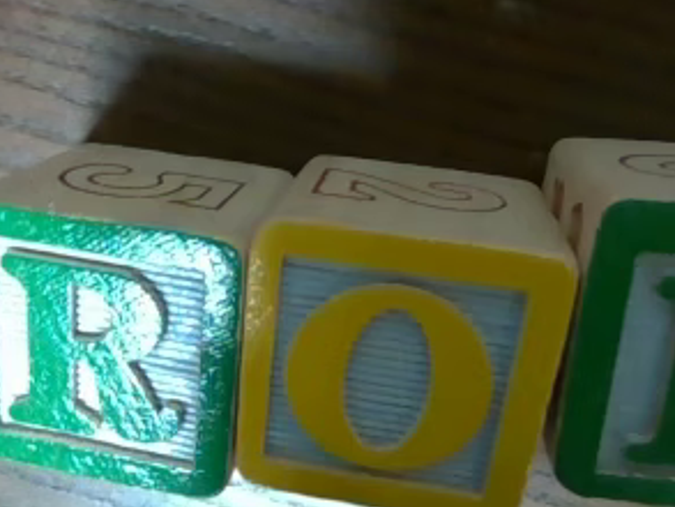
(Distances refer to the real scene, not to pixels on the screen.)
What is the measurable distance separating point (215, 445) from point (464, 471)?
0.025m

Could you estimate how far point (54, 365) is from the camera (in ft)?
0.247

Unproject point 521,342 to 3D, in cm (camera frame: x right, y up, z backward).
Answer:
(1.7, -0.8, -6.8)

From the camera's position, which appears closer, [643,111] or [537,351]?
[537,351]

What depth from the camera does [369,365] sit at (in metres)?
0.071

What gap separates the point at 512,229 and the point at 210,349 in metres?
0.031

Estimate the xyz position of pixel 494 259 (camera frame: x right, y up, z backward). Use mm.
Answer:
(14, -1, -67)

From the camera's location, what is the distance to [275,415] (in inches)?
2.90

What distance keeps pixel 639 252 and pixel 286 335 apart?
0.032 metres

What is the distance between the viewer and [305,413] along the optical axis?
7.3cm

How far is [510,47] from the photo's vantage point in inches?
3.54

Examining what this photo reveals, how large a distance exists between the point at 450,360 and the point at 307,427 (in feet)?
0.052

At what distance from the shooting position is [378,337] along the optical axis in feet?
0.230

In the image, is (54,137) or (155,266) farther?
(54,137)

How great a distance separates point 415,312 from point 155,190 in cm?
3.2

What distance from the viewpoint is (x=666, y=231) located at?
64mm

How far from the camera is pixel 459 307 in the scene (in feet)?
0.224

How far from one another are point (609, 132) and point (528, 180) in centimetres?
1.1

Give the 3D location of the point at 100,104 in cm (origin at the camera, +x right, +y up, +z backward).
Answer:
(-3.1, 1.9, -9.8)

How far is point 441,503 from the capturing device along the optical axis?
7.5 centimetres
